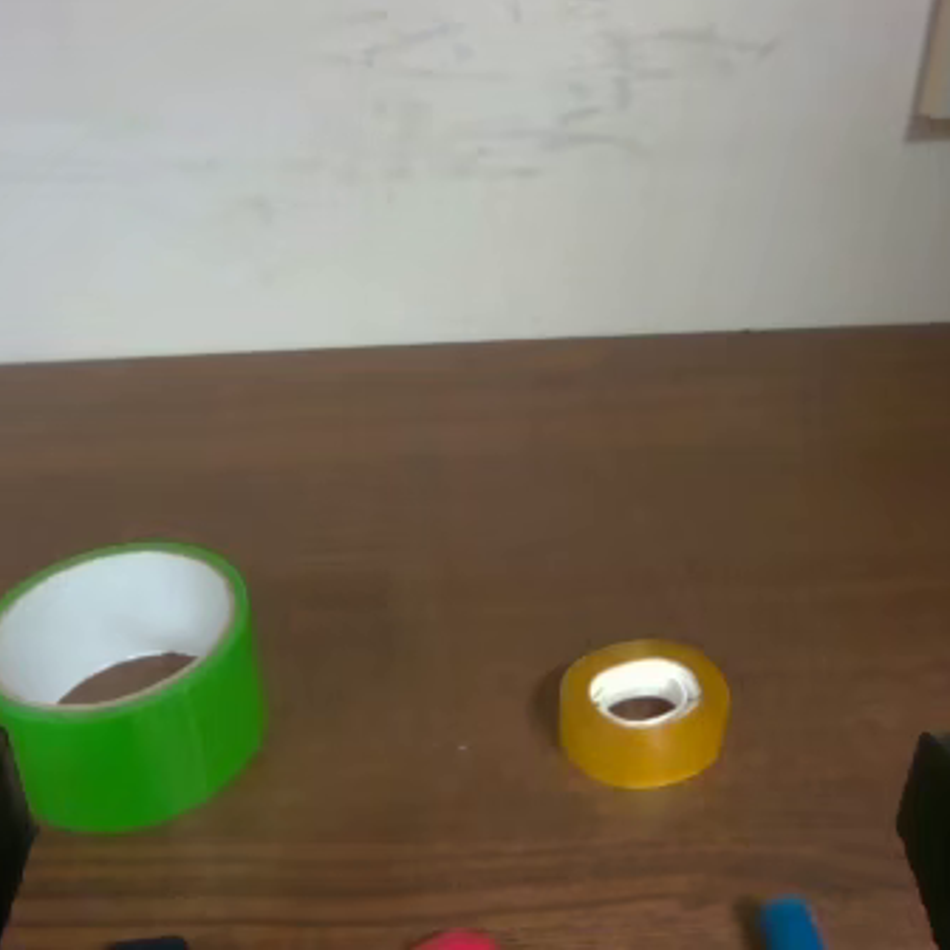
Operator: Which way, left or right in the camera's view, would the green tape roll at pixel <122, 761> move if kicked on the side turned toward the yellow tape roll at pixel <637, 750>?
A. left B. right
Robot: A.
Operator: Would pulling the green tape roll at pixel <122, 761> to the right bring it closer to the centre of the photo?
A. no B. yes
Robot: B.
